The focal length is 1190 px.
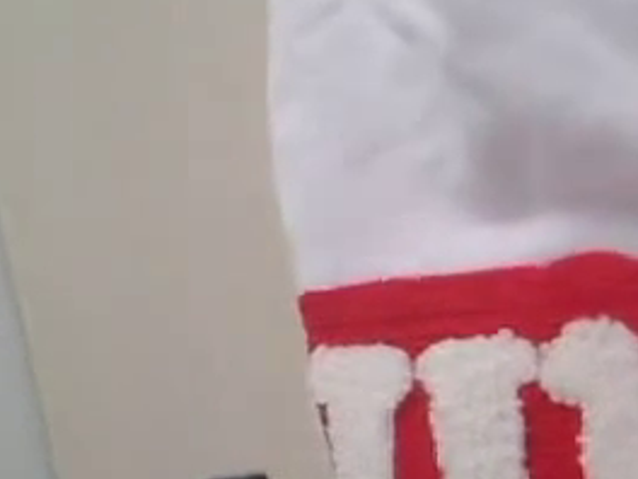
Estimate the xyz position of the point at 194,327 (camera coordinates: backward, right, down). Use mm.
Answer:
(-323, -32, 23)

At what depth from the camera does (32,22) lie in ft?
1.183

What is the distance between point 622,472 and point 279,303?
13.1 cm

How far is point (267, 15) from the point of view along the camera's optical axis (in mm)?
272

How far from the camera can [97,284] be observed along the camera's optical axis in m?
0.359

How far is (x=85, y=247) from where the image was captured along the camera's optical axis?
0.361m

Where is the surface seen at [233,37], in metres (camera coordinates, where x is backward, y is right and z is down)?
(-0.285, -0.020, -0.047)

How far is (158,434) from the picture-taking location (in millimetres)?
348

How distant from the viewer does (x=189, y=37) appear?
299mm

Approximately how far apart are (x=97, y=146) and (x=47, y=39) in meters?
0.036

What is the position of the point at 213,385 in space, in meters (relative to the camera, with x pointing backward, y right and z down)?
(-0.321, -0.027, 0.038)

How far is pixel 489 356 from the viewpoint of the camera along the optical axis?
187mm

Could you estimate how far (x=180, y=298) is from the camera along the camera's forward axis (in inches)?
12.82

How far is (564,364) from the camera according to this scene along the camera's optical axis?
0.180 metres
